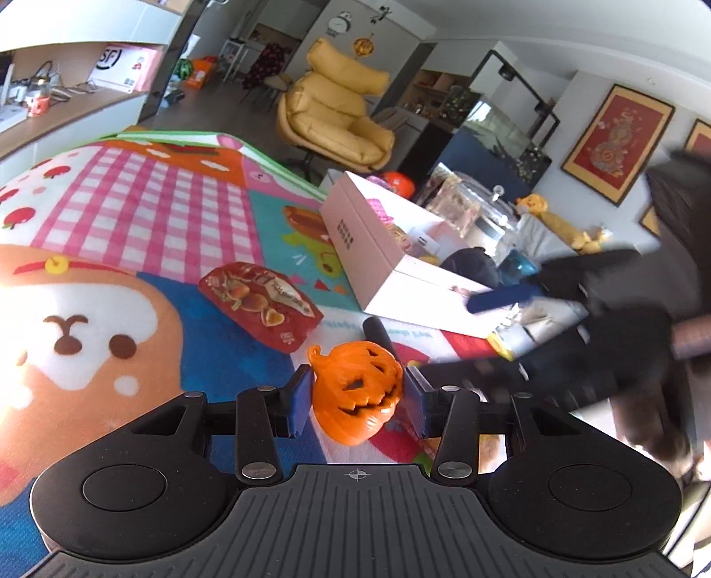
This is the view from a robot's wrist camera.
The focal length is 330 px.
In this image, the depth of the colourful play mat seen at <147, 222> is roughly 22.2 cm.
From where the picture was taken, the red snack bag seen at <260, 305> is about 20.7 cm away.
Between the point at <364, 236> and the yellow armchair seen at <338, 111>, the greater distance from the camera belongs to the yellow armchair seen at <338, 111>.
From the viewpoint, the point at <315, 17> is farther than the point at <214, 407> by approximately 401.5 cm.
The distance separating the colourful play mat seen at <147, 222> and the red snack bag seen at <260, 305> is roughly 12.2 cm.
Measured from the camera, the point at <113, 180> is 22.8 cm away.
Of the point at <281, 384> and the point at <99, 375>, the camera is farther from the point at <281, 384>.
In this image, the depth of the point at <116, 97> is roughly 109.0 cm.
